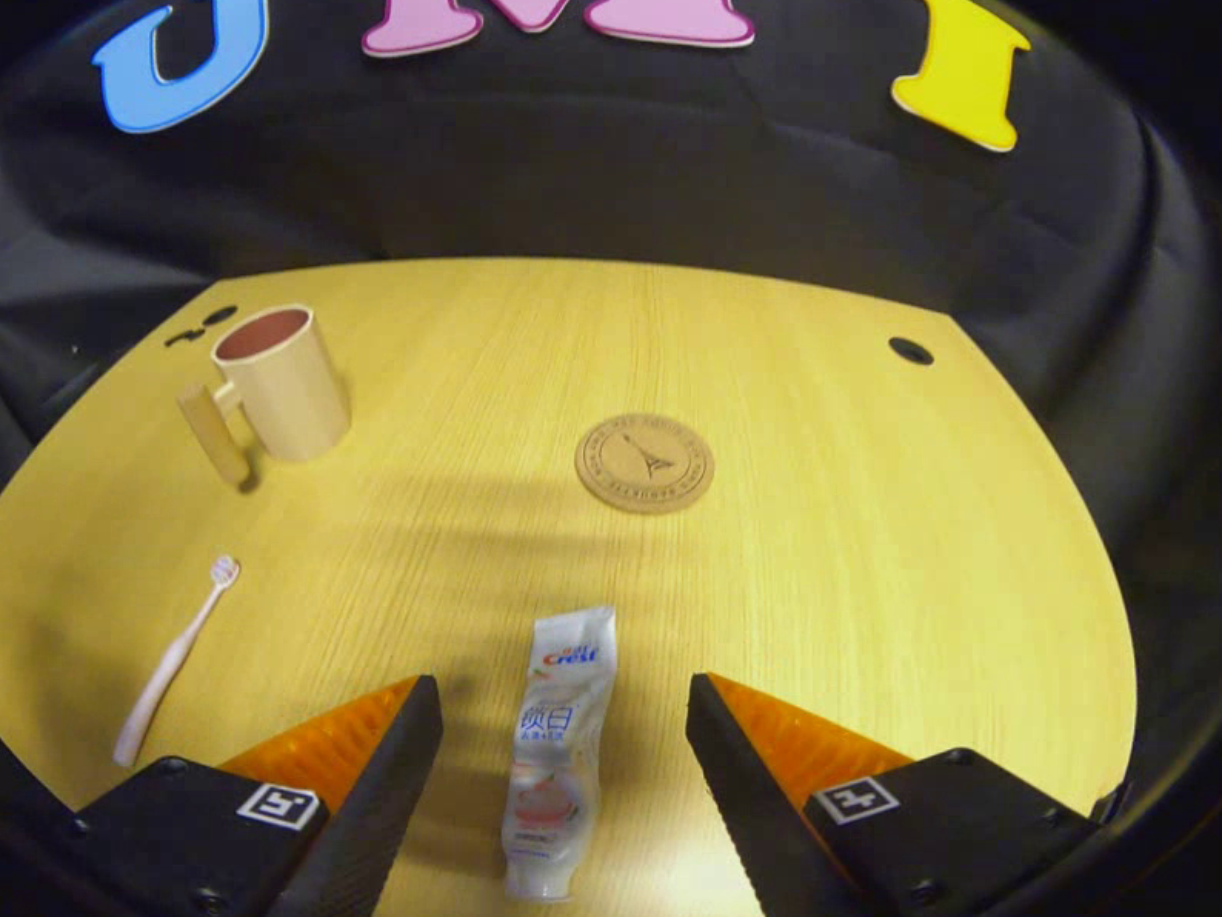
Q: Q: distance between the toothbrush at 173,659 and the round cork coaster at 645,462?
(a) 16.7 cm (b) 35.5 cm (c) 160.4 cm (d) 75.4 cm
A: b
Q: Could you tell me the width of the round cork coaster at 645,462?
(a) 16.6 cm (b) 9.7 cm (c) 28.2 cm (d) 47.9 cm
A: b
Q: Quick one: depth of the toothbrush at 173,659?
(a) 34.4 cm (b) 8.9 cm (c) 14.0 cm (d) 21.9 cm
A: d
